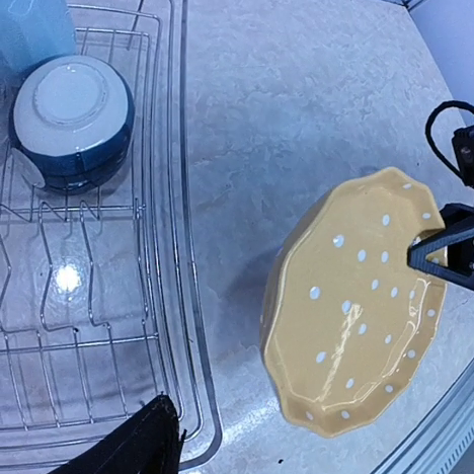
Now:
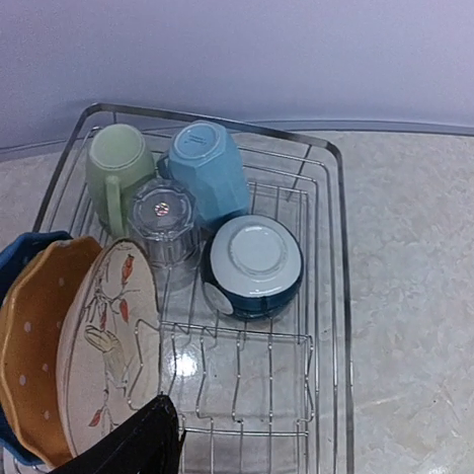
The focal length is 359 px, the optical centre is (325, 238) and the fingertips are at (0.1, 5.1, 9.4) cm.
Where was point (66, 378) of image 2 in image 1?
out of view
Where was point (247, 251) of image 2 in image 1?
[56, 96]
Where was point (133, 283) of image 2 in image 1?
out of view
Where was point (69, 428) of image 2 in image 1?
out of view
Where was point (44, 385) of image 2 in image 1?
out of view
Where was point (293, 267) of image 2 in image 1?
[116, 112]
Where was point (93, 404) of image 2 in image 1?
out of view
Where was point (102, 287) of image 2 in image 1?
out of view
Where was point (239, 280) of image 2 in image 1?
[45, 134]
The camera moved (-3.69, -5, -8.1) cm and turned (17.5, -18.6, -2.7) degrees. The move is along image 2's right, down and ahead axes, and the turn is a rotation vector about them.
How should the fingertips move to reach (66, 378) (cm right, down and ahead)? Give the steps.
In image 1: out of view, so can't triangulate
Estimated depth ≈ 14.5 cm
Right of the camera ≈ -13.7 cm
Down from the camera ≈ 7.4 cm
From the fingertips = (right, down, depth) - fingertips = (-13.7, 7.4, 14.5) - (0.1, 5.1, 9.4) = (-13.8, 2.3, 5.1) cm
Would closing now pinch that exact spot? no
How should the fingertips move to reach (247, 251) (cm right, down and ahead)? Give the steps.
In image 1: (56, 96)
Lens distortion: too large to triangulate
Estimated depth ≈ 34.0 cm
Right of the camera = (x - centre x) * depth / focal length = (247 - 325) * 34.0 / 359 = -7.4 cm
Down from the camera = (y - centre y) * depth / focal length = (251 - 238) * 34.0 / 359 = 1.2 cm
From the fingertips = (right, down, depth) - fingertips = (-7.4, 1.2, 34.0) - (0.1, 5.1, 9.4) = (-7.5, -3.9, 24.6) cm
Would closing now pinch that exact spot? no
